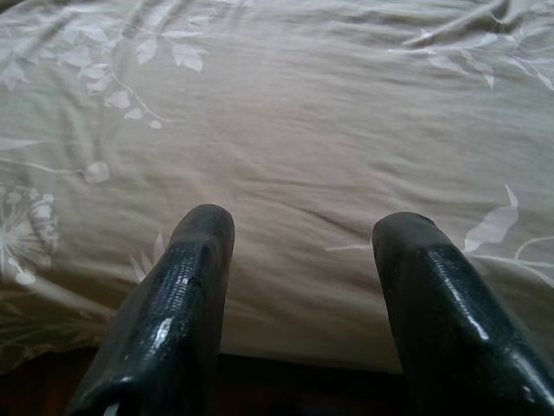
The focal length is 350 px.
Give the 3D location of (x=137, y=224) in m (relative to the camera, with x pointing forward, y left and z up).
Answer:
(0.268, 0.109, -0.013)

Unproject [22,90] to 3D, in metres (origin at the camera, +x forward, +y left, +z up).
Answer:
(0.320, 0.236, 0.108)

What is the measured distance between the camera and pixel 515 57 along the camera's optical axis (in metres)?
0.353

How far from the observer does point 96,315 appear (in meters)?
0.276

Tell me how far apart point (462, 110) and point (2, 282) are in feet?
1.346

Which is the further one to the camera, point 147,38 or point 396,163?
point 147,38

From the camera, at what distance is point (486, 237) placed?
262 mm

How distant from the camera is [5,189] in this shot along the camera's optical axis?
0.279 m

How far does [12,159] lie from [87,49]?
0.134 metres

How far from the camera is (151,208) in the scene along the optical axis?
273 mm

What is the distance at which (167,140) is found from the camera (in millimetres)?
300

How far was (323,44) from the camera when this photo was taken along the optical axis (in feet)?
1.169

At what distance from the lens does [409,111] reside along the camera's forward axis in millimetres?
318

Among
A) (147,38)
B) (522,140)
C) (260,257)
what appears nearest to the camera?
(260,257)

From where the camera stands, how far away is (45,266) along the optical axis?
0.869 feet

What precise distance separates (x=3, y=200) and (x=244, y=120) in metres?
0.205

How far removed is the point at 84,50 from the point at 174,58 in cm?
9.1

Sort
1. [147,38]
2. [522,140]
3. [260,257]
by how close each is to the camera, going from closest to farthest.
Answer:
1. [260,257]
2. [522,140]
3. [147,38]

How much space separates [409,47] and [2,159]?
0.391 m

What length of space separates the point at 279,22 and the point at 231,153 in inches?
6.87

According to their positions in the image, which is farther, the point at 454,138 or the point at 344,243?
the point at 454,138

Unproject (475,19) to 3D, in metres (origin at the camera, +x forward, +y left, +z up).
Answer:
(0.378, -0.215, 0.205)
